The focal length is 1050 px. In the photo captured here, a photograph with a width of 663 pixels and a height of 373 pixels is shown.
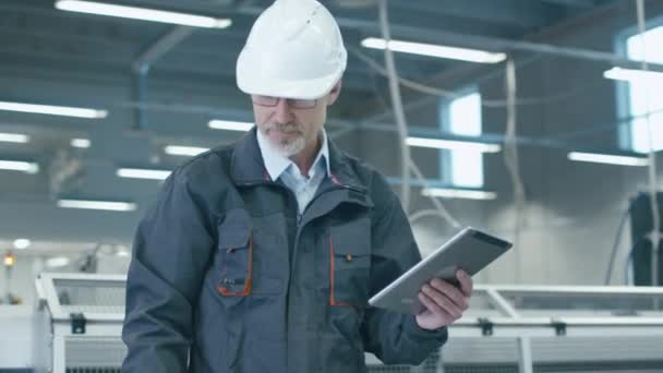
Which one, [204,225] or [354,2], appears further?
[354,2]

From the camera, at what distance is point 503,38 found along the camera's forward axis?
10.8 metres

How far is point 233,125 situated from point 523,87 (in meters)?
3.10

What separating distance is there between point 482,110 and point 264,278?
1021 cm

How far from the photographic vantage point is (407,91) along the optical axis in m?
12.9

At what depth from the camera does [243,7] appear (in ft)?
21.4

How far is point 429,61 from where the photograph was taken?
1186 centimetres

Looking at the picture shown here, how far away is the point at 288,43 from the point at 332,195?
0.73 ft

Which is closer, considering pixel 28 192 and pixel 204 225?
pixel 204 225

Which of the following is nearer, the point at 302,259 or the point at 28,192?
the point at 302,259

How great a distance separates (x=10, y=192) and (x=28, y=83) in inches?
48.2

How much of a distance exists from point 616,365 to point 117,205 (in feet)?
31.9

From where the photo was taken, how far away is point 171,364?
1.37m

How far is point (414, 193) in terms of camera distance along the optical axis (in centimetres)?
1281

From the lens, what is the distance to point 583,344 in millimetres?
2578

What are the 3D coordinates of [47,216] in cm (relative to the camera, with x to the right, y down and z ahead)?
(-313, 33, 1155)

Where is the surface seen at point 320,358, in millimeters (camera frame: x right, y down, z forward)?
(-16, 234, 1426)

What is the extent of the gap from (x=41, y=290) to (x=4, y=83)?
977 cm

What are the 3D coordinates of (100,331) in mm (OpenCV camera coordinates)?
(-449, 282, 2043)

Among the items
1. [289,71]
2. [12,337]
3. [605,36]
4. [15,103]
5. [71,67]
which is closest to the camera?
[289,71]

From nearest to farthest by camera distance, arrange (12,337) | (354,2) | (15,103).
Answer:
(12,337)
(354,2)
(15,103)

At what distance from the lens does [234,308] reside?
4.65 ft

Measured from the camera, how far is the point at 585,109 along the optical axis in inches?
401
